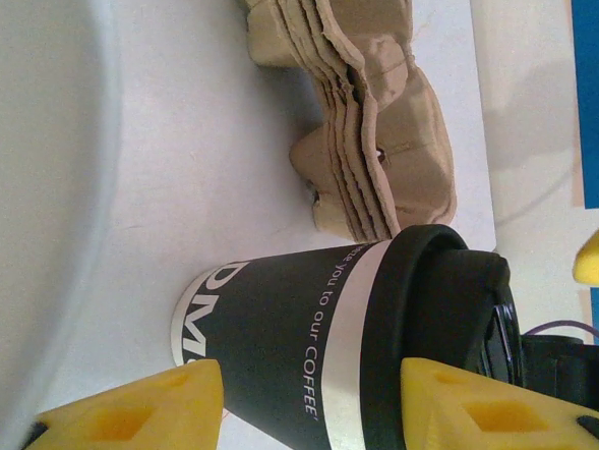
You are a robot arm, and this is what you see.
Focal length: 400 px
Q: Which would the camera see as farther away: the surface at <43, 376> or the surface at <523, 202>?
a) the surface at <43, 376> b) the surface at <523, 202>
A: b
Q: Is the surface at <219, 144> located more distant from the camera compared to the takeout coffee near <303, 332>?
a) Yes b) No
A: a
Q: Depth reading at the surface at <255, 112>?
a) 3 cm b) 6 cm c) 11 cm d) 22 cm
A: d
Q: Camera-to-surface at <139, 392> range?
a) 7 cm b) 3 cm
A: a
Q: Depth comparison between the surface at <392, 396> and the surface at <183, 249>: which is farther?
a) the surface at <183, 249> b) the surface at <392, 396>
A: a
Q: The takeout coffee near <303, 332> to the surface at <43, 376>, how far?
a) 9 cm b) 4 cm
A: a
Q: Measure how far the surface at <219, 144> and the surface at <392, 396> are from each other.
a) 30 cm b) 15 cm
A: b
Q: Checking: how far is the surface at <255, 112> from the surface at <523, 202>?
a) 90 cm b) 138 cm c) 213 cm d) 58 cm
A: d
